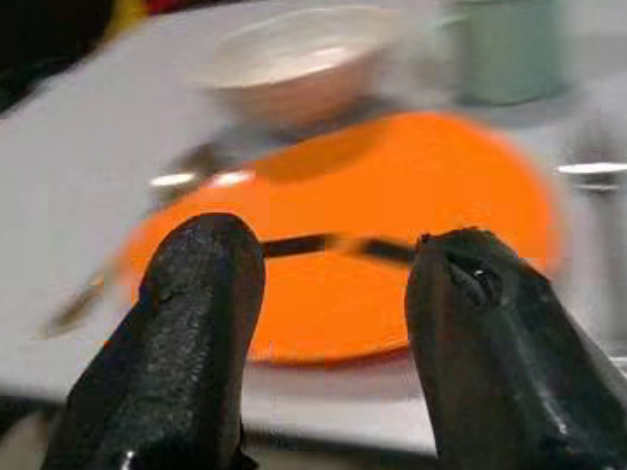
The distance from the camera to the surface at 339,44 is 58.2 cm.
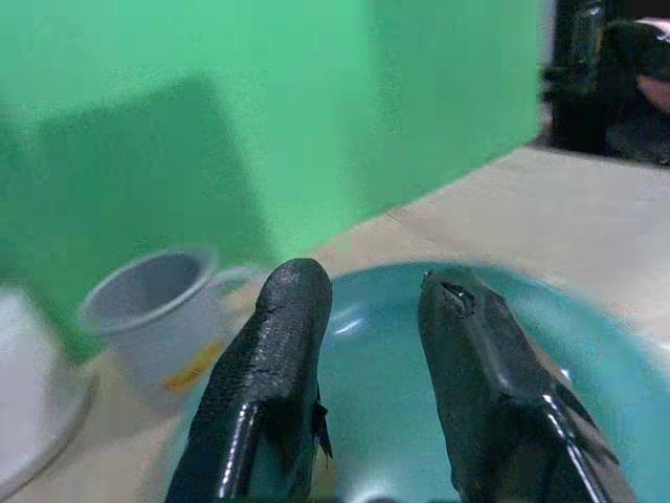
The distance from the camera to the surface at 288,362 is 6.4 cm.
